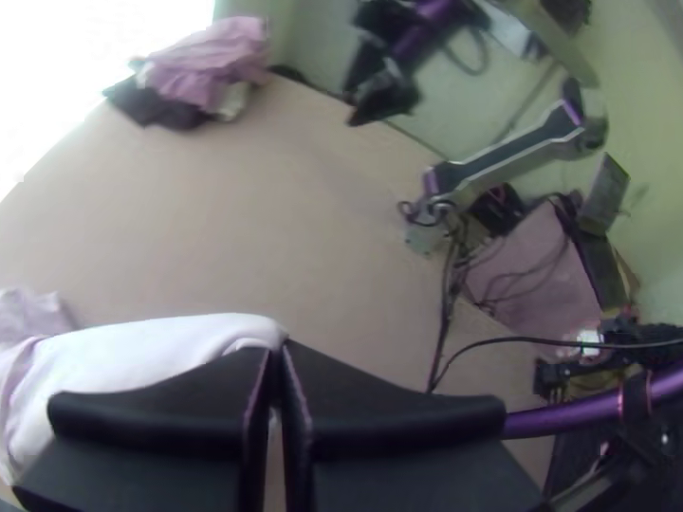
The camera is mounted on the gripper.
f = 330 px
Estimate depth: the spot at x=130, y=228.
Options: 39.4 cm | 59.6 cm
39.4 cm
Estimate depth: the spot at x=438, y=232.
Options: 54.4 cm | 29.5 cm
54.4 cm
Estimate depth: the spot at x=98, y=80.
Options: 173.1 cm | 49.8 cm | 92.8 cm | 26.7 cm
49.8 cm
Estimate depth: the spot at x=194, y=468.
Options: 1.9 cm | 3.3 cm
3.3 cm
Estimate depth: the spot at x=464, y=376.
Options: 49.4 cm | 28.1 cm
49.4 cm
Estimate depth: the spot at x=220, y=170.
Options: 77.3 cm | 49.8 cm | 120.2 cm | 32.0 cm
49.8 cm
